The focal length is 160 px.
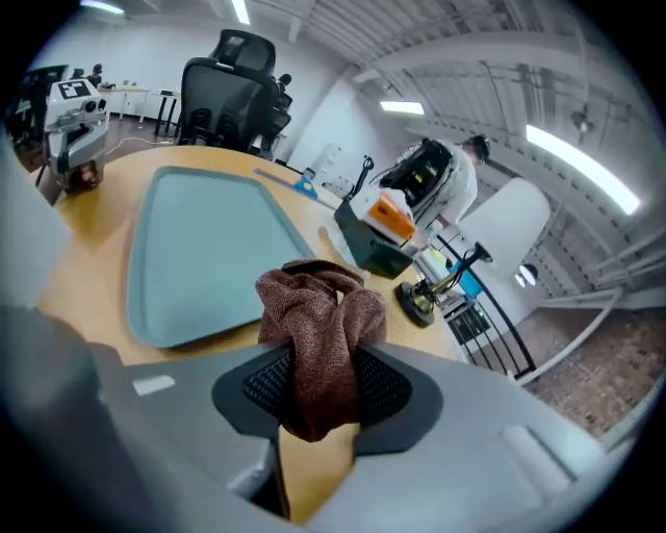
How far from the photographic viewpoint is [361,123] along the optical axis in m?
3.085

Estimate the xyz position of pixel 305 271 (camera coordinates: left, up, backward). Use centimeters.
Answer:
(2.0, -0.7, -12.7)

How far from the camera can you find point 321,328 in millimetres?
94

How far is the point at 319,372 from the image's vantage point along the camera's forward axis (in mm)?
76

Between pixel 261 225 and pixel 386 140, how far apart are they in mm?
4805

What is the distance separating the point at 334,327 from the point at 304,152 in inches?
168.64

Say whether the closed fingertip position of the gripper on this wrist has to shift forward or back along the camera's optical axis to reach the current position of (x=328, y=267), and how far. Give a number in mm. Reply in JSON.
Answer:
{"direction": "forward", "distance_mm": 21}

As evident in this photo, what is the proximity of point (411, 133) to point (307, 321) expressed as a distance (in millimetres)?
5314

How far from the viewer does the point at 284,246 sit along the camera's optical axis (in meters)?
0.259

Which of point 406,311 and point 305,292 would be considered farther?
point 406,311

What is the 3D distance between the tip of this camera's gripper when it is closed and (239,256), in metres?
0.153

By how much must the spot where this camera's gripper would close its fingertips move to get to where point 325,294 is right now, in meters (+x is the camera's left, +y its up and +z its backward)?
(-0.004, 0.031, -0.001)

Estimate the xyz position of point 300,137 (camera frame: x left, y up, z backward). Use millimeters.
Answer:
(698, 2908, -3090)

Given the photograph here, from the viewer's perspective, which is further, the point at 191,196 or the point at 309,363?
the point at 191,196

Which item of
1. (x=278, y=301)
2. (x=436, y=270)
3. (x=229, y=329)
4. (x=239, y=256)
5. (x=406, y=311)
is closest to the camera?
(x=278, y=301)

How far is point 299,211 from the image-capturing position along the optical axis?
390 mm

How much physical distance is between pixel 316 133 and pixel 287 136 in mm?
685

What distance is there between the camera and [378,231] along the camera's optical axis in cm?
36.1

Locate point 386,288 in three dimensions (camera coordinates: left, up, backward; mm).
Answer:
(-135, -64, -362)

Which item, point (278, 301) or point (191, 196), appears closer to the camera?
point (278, 301)

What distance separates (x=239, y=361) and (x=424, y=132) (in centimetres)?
470.4

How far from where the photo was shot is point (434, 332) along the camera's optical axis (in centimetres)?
35.2

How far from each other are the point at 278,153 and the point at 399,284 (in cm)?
413.4

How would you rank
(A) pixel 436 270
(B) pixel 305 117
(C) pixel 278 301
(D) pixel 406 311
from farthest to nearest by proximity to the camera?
(B) pixel 305 117 > (A) pixel 436 270 > (D) pixel 406 311 > (C) pixel 278 301

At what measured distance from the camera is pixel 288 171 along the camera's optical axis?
0.629 metres

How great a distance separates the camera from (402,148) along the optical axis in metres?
3.664

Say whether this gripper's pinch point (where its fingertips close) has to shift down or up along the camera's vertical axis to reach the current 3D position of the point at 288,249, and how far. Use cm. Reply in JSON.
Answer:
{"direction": "up", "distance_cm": 7.5}
